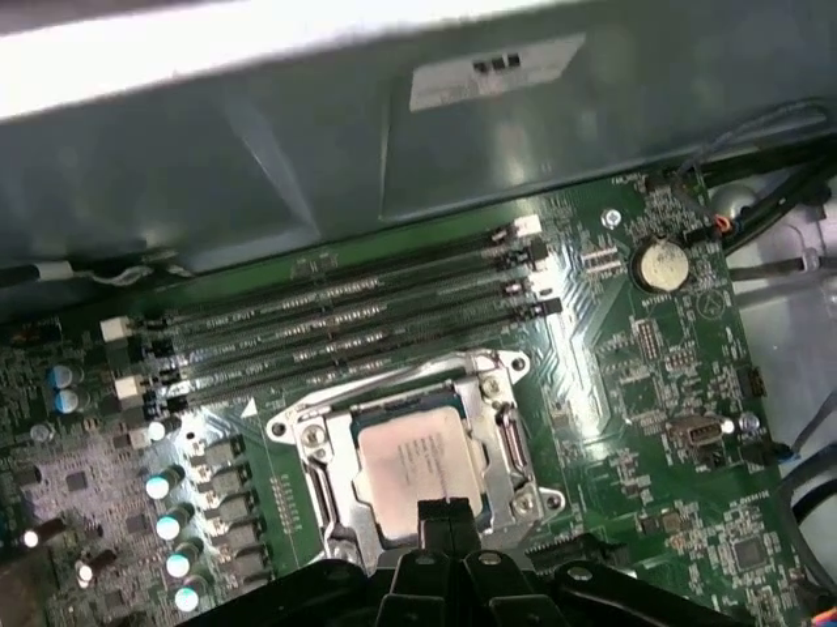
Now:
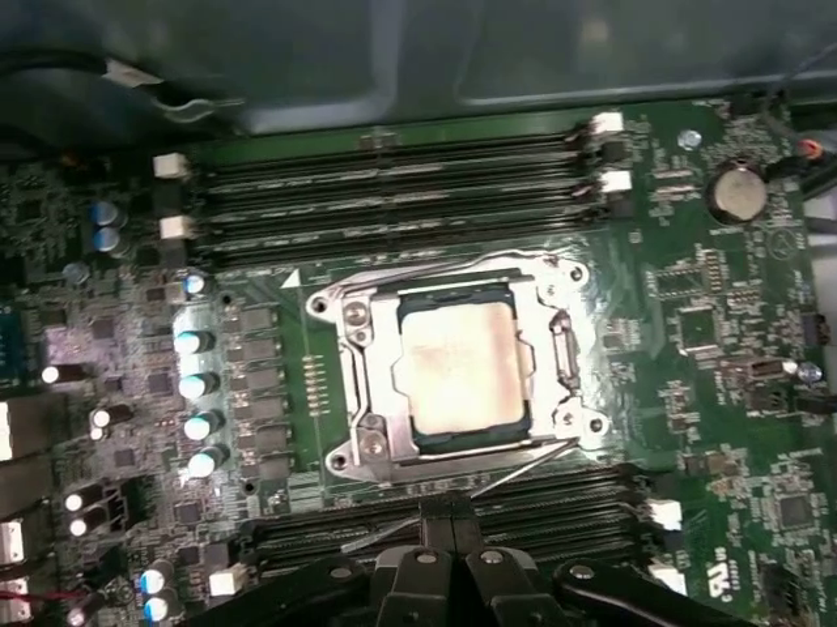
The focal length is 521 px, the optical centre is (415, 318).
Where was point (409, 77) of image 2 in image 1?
[330, 218]
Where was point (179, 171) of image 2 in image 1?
[125, 333]
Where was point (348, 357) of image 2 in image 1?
[312, 476]
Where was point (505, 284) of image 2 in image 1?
[451, 386]
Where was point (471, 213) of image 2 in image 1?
[411, 321]
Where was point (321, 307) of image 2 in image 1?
[280, 430]
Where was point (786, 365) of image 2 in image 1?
[723, 425]
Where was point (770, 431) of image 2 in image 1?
[719, 482]
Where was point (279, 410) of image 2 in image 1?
[252, 535]
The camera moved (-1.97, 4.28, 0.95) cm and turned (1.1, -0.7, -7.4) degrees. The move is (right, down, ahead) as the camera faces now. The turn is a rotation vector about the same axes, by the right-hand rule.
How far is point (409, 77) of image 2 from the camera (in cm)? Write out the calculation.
In image 1: (330, 218)
Lens distortion: small
Without the rotation = (330, 218) rotated by (-1.1, 0.7, 7.4) degrees = (350, 219)
Parallax in y = 219 - 77 = 142 px
Pixels from centre = 219 - 318 = -99 px
Depth = (focal length * move down - pixels from centre * move ahead) / parallax = (521 * 4.28 - (-99) * 0.95) / 142 = (2229.88 - (-94.05)) / 142 = 2323.93 / 142 = 16.4 cm
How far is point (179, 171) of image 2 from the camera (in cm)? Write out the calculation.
In image 1: (125, 333)
Lens distortion: small
Without the rotation = (125, 333) rotated by (-1.1, 0.7, 7.4) degrees = (133, 306)
Parallax in y = 306 - 171 = 135 px
Pixels from centre = 306 - 318 = -12 px
Depth = (focal length * move down - pixels from centre * move ahead) / parallax = (521 * 4.28 - (-12) * 0.95) / 135 = (2229.88 - (-11.4)) / 135 = 2241.28 / 135 = 16.6 cm
